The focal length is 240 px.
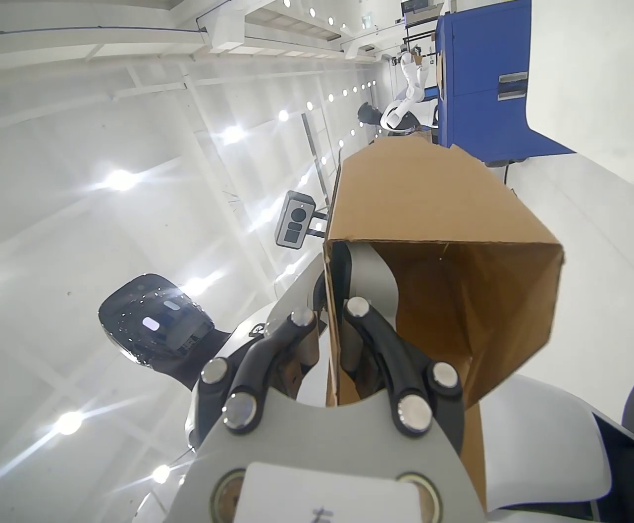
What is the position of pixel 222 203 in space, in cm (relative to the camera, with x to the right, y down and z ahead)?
(-178.4, -81.4, 428.0)

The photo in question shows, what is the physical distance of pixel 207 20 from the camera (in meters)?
3.594

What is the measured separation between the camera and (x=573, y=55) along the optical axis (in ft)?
1.072

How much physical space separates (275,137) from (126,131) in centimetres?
274.0

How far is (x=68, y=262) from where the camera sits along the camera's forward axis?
9.042 ft

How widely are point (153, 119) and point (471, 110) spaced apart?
14.021 ft

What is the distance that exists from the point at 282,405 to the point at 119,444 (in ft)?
15.285

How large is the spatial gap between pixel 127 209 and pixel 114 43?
6.983 ft

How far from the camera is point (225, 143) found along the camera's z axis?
424.1cm

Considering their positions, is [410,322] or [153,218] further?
[153,218]

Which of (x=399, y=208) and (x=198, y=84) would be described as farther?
(x=198, y=84)

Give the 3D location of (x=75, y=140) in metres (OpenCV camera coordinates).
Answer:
(-3.180, -1.382, 2.803)

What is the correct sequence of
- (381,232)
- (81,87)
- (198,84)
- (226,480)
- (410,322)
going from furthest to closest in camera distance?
(198,84), (81,87), (410,322), (381,232), (226,480)

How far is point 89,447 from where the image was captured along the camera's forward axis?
102.82 inches

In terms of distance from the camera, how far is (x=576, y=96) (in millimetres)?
333

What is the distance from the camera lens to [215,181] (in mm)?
4125

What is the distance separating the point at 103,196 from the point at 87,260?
34.59 inches

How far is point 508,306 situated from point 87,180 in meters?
4.317

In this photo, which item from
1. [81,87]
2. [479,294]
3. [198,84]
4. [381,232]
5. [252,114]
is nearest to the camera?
[381,232]

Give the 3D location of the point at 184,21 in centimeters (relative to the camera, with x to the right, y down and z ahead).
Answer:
(-221.7, -363.1, 352.8)

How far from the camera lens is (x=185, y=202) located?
12.573 ft

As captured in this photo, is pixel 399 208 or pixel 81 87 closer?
pixel 399 208

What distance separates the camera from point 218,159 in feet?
13.674
